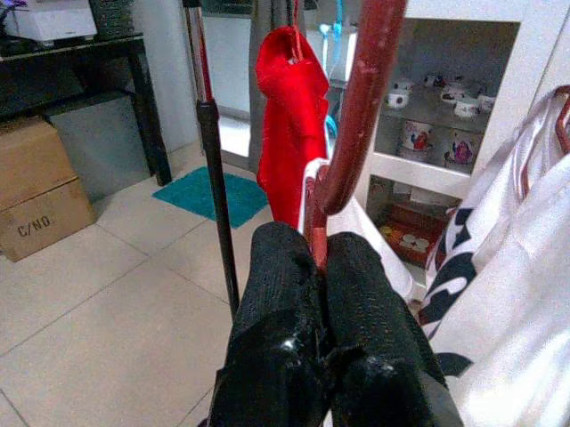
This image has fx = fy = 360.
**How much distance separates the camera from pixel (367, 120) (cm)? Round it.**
6 cm

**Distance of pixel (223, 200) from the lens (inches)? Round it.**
23 in

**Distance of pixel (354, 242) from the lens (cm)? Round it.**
8 cm

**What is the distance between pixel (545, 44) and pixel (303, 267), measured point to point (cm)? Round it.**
77 cm

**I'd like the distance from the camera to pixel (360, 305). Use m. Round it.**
0.06 m

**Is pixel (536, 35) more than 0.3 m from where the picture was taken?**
yep

